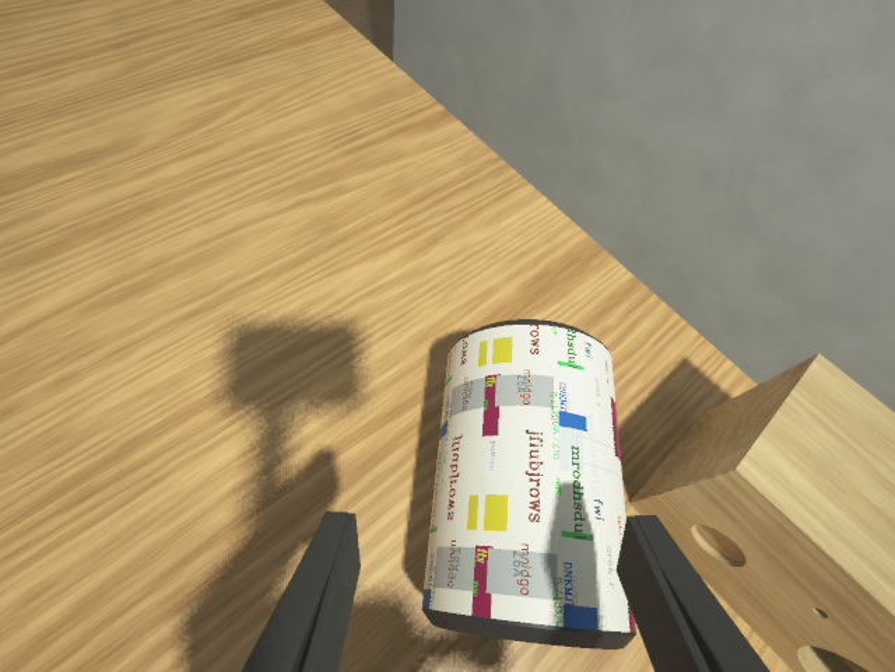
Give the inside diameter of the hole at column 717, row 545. 0.022 m.
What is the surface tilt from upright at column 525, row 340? 73 degrees.
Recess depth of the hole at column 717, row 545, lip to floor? 0.003 m.
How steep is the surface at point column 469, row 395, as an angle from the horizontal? 53 degrees.
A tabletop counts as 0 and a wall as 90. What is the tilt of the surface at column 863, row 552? 0 degrees.
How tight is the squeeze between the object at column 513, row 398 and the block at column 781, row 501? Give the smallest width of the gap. 0.026 m.
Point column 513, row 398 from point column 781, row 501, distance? 0.095 m.
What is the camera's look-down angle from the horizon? 61 degrees.
